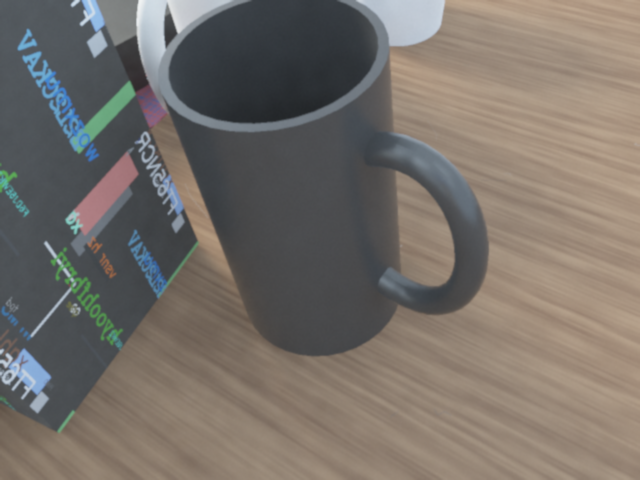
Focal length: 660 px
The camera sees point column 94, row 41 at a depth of 0.205m.
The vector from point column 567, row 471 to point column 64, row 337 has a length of 0.175m.
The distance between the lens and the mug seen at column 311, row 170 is 0.175m.
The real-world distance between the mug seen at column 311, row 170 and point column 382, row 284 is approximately 0.069m.
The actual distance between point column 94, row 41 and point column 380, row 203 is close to 0.103m.
